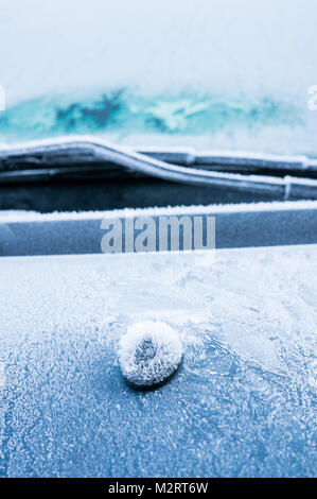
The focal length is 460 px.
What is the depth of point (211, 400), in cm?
17.6
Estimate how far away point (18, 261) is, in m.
0.248
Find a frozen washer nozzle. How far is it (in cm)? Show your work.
Location: (150, 355)
Endpoints: (136, 388), (162, 323)
Span in the image = √((162 - 136)² + (388 - 323)²) = 70 px
Physical span ≈ 2.8 cm
Distance from the camera = focal length · physical span / span in the image = 460 · 2.8 / 70 = 18.4 cm
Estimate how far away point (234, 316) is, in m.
0.208
